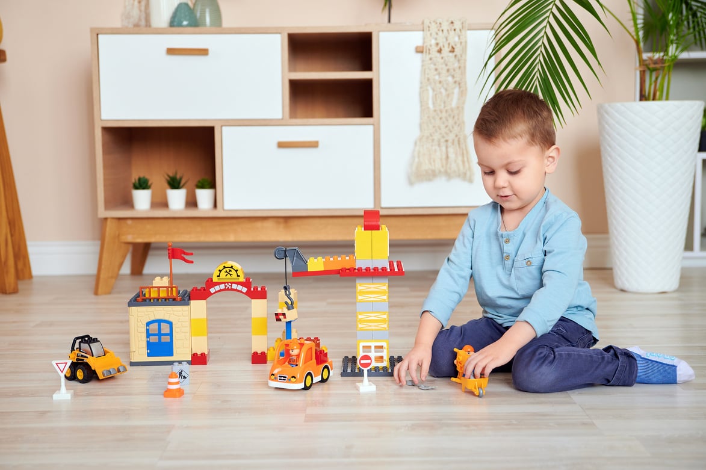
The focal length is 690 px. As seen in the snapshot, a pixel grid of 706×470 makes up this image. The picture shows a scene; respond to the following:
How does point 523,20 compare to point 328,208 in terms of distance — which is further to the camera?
point 328,208

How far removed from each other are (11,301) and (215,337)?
31.5 inches

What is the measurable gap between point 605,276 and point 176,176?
1.43 metres

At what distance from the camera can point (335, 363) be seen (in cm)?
134

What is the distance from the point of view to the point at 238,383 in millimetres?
1219

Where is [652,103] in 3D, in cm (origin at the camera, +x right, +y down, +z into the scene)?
(82, -36, 190)

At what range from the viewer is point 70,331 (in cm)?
161

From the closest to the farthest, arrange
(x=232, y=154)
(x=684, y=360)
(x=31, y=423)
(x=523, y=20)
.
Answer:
(x=31, y=423)
(x=684, y=360)
(x=523, y=20)
(x=232, y=154)

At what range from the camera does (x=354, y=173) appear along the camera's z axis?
2025 millimetres

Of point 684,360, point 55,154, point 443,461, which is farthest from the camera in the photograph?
point 55,154

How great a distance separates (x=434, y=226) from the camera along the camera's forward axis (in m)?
2.08

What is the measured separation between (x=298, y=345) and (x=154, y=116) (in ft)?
3.62

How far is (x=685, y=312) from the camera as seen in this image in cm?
173

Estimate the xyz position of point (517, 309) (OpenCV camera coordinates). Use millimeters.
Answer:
(296, 134, 1243)

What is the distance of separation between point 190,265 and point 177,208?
42cm

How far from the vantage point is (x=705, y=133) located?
2307mm

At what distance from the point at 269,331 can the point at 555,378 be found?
0.71 meters

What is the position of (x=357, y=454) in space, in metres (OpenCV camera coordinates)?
(0.01, 0.28, 0.89)

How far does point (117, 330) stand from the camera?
162 centimetres

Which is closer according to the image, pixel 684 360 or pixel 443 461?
pixel 443 461

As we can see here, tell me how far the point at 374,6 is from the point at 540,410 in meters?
1.66

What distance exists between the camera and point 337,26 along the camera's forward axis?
2.00 meters

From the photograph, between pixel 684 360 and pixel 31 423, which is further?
pixel 684 360
